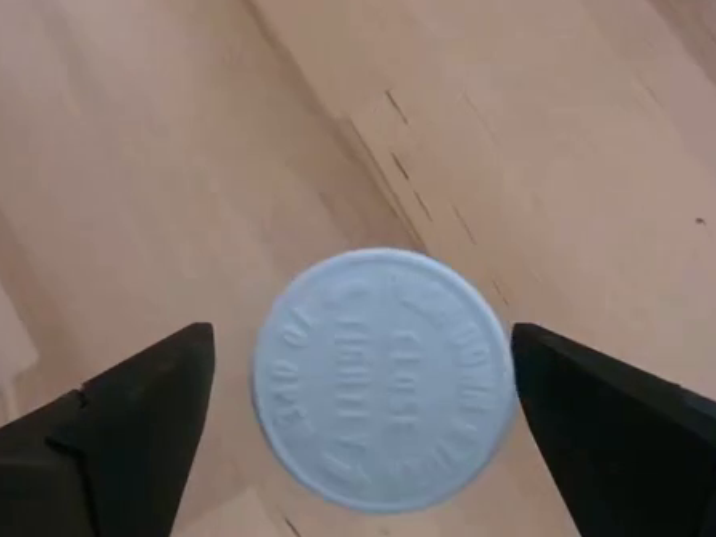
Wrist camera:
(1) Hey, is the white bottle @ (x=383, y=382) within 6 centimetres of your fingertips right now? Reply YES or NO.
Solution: YES
